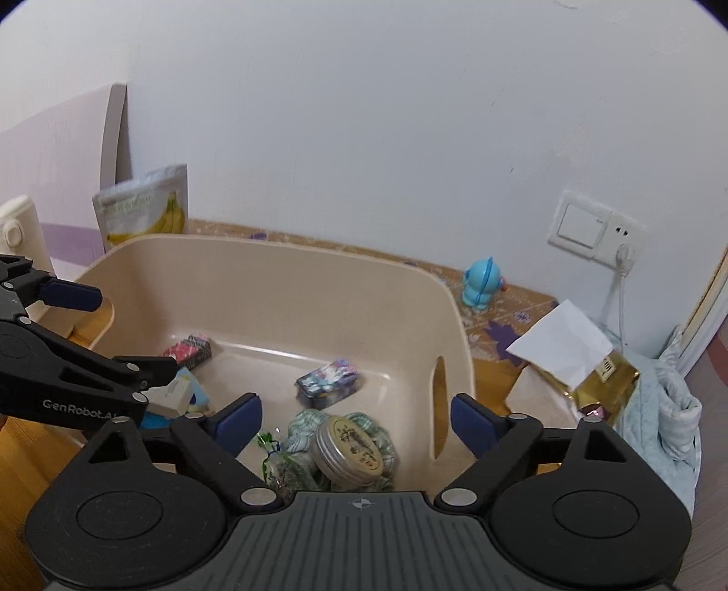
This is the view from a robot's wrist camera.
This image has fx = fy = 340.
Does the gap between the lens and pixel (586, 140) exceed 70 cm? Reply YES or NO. NO
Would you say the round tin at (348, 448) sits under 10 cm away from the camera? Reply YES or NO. NO
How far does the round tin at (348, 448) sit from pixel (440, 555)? approx 17.1 cm
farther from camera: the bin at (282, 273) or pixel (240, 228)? Pixel (240, 228) sits farther back.
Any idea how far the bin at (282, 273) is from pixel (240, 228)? About 33.0 cm, straight-line.
